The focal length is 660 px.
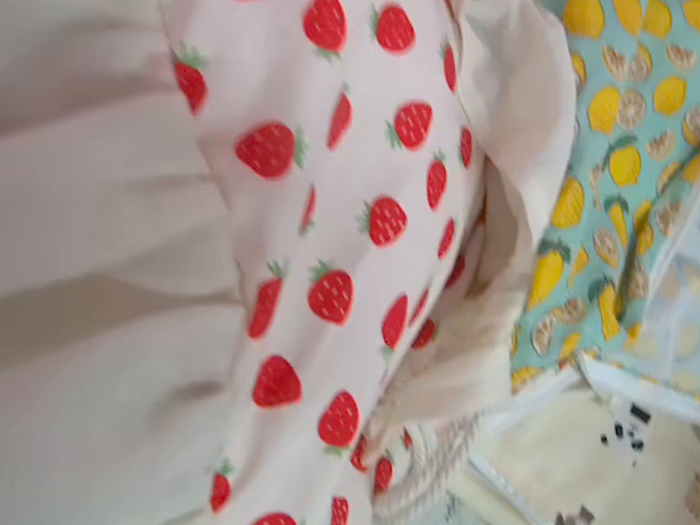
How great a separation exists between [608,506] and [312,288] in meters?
0.260

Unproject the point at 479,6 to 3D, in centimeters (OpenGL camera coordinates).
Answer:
(5.5, 10.2, -26.7)

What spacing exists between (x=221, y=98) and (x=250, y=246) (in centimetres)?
4.1

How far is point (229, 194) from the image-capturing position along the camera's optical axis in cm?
19.4

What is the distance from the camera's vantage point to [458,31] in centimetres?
25.7

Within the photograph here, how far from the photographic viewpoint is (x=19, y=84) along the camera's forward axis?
0.164 m

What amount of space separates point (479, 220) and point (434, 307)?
43 mm

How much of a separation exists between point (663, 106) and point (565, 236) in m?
0.085

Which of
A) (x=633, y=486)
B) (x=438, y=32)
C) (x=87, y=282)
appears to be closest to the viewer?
(x=87, y=282)

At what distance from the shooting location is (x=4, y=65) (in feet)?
0.533

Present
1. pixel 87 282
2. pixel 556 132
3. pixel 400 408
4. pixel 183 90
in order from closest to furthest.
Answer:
pixel 87 282
pixel 183 90
pixel 556 132
pixel 400 408

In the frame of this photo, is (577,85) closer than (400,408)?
Yes

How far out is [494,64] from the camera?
0.900 ft

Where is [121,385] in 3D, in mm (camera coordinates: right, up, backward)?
(-57, -28, -177)

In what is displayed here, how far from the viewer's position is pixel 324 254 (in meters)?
0.216

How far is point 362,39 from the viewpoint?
0.691ft

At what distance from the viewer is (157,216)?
0.590 ft

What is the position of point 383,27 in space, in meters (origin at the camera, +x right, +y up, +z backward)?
(0.012, 0.075, -0.216)

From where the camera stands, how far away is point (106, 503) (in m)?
0.186

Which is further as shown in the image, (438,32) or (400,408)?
(400,408)

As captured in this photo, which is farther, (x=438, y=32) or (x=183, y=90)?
(x=438, y=32)

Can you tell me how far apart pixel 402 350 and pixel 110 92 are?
0.147 metres

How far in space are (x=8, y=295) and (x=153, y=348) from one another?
3.9 centimetres
